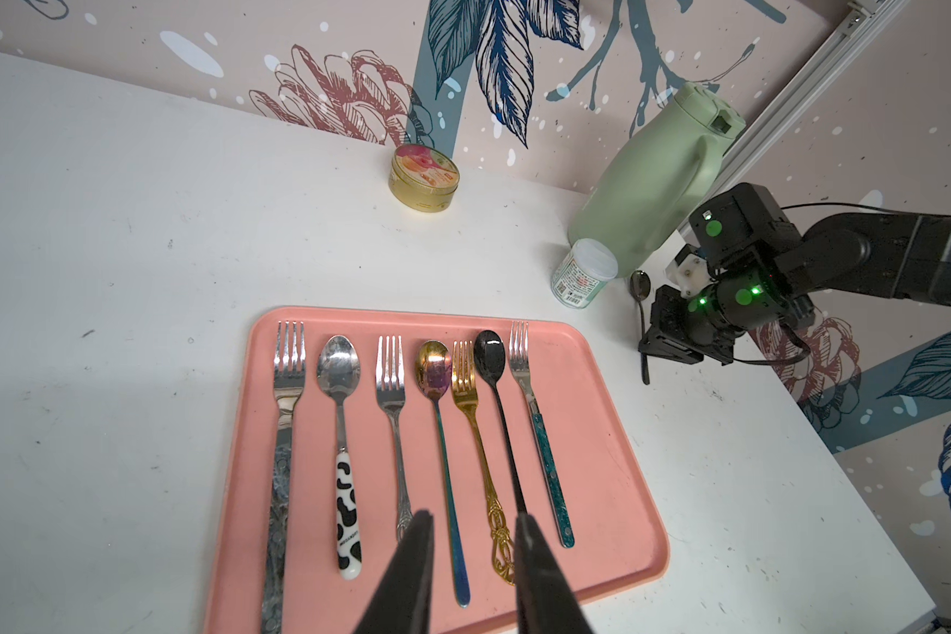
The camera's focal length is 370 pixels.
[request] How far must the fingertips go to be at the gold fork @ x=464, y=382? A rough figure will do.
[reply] around 0.29 m
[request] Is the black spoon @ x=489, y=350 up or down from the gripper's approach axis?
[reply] down
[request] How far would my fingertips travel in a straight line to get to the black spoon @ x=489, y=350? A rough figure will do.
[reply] around 0.30 m
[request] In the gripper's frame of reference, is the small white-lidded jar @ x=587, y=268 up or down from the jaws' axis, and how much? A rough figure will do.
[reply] down: 0.07 m
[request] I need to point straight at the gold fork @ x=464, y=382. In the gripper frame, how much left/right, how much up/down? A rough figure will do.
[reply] left: 0.01 m, down: 0.14 m
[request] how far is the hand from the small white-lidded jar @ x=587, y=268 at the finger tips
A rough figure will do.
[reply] around 0.43 m
